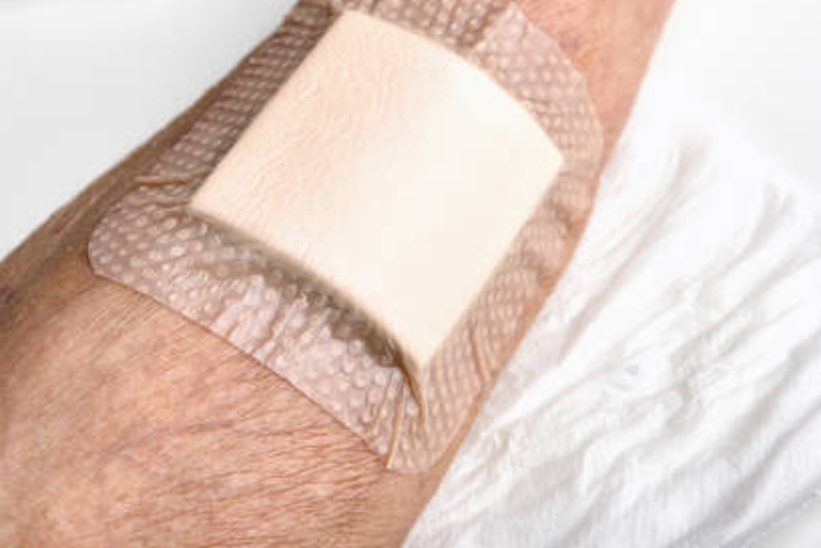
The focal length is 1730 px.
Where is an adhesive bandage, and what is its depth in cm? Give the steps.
Pixel: (374, 201)
Opposite edges: (233, 342), (546, 37)
Apparent size = sqrt((546 - 233)^2 + (342 - 37)^2) = 437 px
Real size: about 8.7 cm
Distance from the camera = focal length * real size / apparent size = 1730 * 8.7 / 437 = 34.4 cm
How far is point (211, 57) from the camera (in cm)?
43.0
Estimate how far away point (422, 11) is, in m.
0.36
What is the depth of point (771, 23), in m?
0.42
